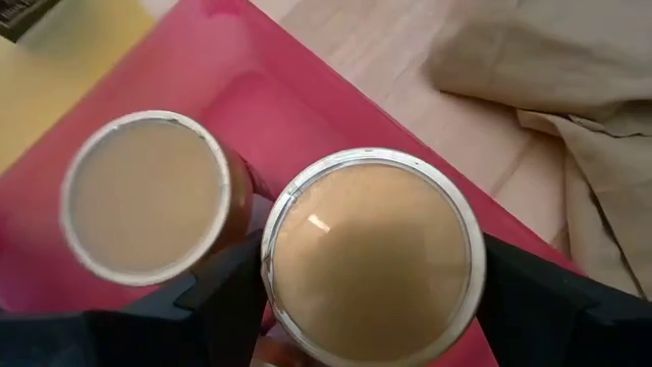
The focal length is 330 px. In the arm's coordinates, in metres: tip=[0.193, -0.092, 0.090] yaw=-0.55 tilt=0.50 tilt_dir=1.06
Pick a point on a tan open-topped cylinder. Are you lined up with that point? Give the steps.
Tan open-topped cylinder: at (374, 246)
Spot straight below the gripper: (359, 244)
Gap right in the picture ~ 0.002 m
Gap up in the picture ~ 0.000 m
Picture right, in the arm's axes = (cos(yaw), sin(yaw)) = (cos(-0.55), sin(-0.55)) = (0.853, -0.523)
Picture up, in the arm's axes = (-sin(yaw), cos(yaw)) = (0.523, 0.853)
Move = gap right * picture right + gap up * picture up = 0.002 * (0.853, -0.523) + 0.000 * (0.523, 0.853) = (0.002, -0.001) m
Target = tip + move = (0.193, -0.092) + (0.002, -0.001) = (0.195, -0.093) m
Distance to move = sqrt(0.002**2 + (-0.001)**2) = 0.002 m
Lined up (within 0.02 m)? 0.002 < 0.02, so yes
